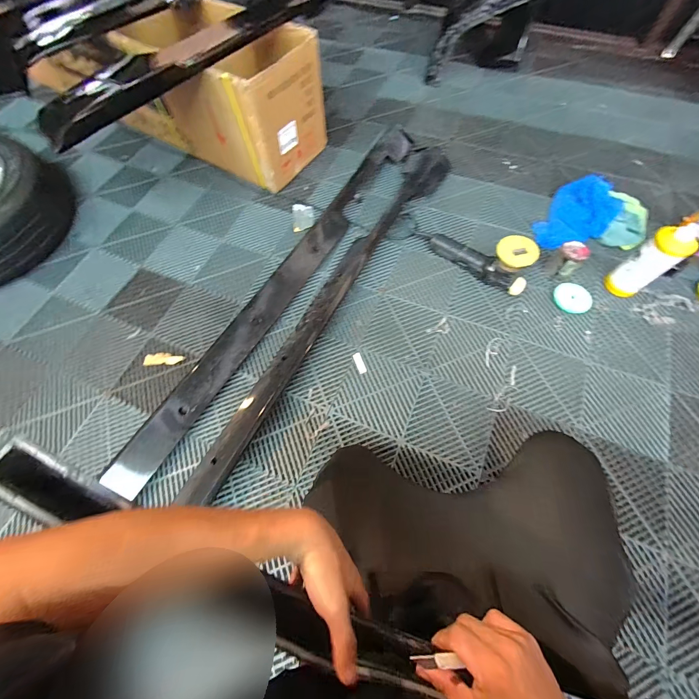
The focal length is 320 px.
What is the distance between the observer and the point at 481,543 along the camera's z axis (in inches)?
18.77

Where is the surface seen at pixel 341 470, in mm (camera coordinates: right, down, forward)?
(-16, 238, 637)

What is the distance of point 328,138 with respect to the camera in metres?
1.249

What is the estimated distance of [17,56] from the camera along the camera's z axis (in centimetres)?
95.4

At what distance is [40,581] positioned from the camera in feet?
0.678

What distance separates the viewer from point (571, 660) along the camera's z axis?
15.09 inches

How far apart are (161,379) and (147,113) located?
1058 mm

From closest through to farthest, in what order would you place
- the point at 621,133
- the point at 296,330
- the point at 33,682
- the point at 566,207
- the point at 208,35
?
the point at 33,682, the point at 296,330, the point at 566,207, the point at 208,35, the point at 621,133

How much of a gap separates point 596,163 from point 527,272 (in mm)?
563

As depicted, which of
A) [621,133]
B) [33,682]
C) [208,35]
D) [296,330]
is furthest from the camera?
[621,133]

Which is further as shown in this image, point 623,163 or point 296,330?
point 623,163

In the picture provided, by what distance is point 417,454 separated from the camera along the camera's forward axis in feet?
2.592

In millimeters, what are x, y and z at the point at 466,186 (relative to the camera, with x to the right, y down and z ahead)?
(418, -586, 1135)

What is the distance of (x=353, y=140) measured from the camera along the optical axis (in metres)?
1.258

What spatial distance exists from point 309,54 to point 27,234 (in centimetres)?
113.8

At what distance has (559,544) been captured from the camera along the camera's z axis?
1.441ft

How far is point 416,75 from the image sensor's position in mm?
1413

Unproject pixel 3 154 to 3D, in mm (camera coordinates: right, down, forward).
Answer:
(-1147, -647, 1029)

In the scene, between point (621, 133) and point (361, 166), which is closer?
point (361, 166)

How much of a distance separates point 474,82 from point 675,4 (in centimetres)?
76.4

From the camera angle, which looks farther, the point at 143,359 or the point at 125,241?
the point at 125,241

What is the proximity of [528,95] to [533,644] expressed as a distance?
179.9 centimetres

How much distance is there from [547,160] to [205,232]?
4.210 ft
